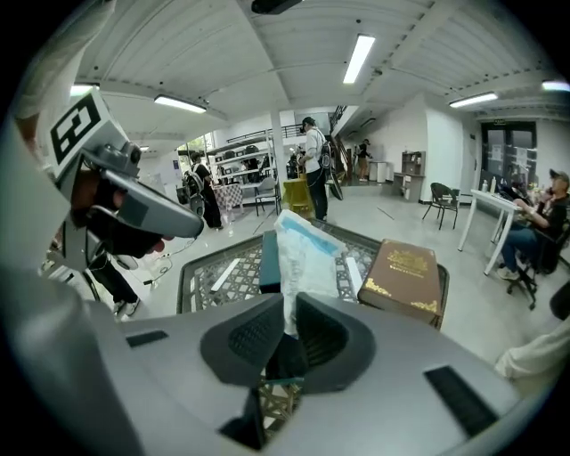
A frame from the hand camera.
Seen from the camera, point (x=179, y=302) lies at a depth of 27cm.
Weighing point (x=402, y=209) against the teal box seen at (x=271, y=258) for camera distance, the nearer is the teal box seen at (x=271, y=258).
In this image, the depth of point (x=264, y=126) is roughly 408cm.
In the real scene, the teal box seen at (x=271, y=258) and point (x=264, y=126) are separated by 529cm, point to point.
As far as I can tell, point (x=204, y=291) is 32cm from the camera.
Point (x=204, y=207) is at a depth of 212cm.
Looking through the camera, point (x=194, y=202) is about 193cm away.
In this image, the depth of point (x=260, y=208) is roughly 337cm.
